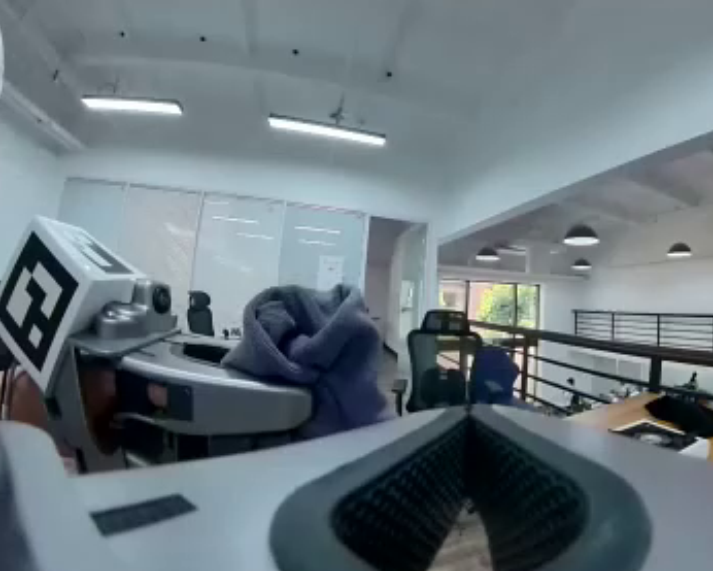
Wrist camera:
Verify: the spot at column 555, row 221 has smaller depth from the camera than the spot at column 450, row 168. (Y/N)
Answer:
N.
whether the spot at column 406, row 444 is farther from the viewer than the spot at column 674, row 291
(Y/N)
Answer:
N.
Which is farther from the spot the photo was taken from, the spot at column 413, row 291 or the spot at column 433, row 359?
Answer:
The spot at column 413, row 291.
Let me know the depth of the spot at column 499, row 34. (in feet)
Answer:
6.8ft.
